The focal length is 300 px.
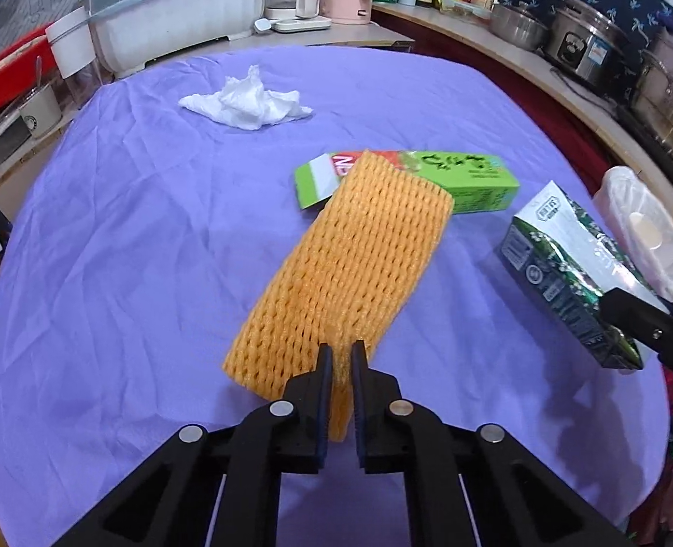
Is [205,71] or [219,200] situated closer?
[219,200]

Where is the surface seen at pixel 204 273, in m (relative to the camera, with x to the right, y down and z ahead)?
(-0.077, 0.000, 0.162)

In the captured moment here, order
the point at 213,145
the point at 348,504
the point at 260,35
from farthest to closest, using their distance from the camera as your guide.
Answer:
1. the point at 260,35
2. the point at 213,145
3. the point at 348,504

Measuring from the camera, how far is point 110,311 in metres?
0.144

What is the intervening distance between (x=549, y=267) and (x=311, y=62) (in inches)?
14.85

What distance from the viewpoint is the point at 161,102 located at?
0.859ft

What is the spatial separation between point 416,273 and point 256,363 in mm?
84

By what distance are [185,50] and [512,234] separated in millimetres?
703

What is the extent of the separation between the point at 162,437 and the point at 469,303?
7.49 inches

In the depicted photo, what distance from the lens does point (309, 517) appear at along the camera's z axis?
10.5cm

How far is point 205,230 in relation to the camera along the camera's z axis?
0.583 feet

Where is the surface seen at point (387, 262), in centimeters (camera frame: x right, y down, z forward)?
(2.4, -0.5, 13.5)

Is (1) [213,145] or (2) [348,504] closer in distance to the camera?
(2) [348,504]

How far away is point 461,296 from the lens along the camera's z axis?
17.2cm

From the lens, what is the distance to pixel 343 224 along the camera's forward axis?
138mm

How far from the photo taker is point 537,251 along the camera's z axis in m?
0.136

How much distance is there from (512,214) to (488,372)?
0.142 metres

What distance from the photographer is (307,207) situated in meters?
0.175

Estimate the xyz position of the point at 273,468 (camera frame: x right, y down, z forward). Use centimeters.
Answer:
(-1.5, 4.5, 5.7)

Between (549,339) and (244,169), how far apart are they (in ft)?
0.834

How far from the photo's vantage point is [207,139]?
228 mm

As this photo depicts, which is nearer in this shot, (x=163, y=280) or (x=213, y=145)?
(x=163, y=280)

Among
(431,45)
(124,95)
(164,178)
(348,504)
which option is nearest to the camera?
(348,504)
